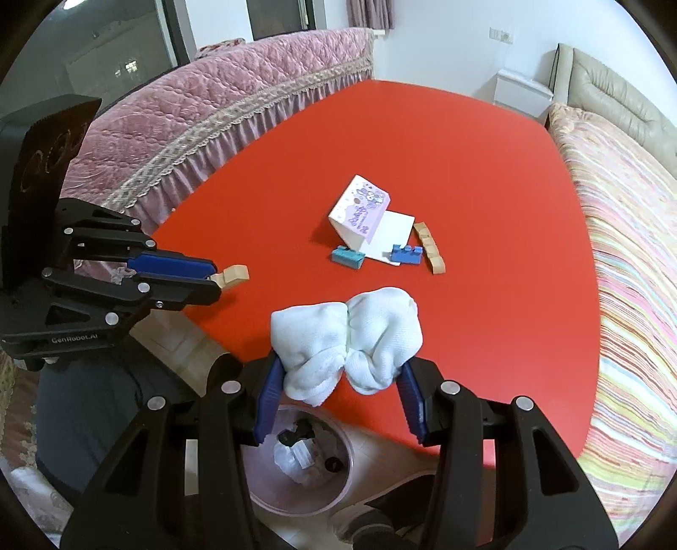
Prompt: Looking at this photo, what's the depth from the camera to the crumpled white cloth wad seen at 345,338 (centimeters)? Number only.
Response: 10.1

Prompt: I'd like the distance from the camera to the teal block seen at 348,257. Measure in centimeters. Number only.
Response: 21.7

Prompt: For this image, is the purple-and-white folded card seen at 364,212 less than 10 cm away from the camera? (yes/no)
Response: no

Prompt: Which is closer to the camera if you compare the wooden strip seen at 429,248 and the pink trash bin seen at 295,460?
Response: wooden strip

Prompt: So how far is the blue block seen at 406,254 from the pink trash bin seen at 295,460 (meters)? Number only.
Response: 0.527

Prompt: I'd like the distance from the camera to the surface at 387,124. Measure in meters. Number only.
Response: 0.385

